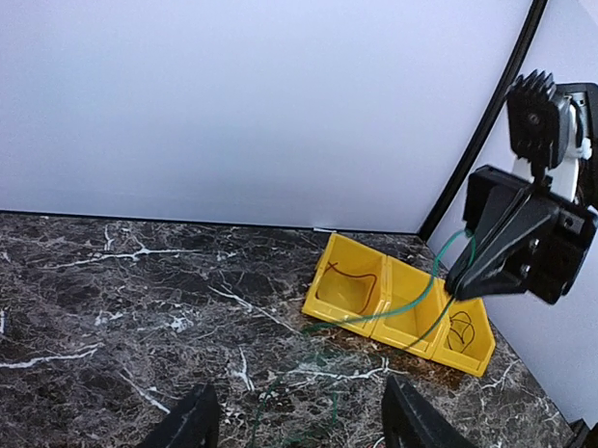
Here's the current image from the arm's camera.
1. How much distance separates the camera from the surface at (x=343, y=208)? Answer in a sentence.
The camera is separated from the surface at (x=343, y=208) by 81.6 centimeters.
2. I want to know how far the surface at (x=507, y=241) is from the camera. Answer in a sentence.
The surface at (x=507, y=241) lies at roughly 16.4 centimeters from the camera.
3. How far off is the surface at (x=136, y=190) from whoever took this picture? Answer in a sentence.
The estimated depth of the surface at (x=136, y=190) from the camera is 58.1 centimeters.
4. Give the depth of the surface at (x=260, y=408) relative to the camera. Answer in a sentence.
In camera coordinates, the surface at (x=260, y=408) has a depth of 37.5 centimeters.
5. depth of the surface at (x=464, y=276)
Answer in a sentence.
The camera sees the surface at (x=464, y=276) at a depth of 16.5 centimeters.
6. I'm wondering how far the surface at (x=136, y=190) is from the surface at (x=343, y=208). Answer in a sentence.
The actual distance between the surface at (x=343, y=208) and the surface at (x=136, y=190) is close to 48.4 centimeters.
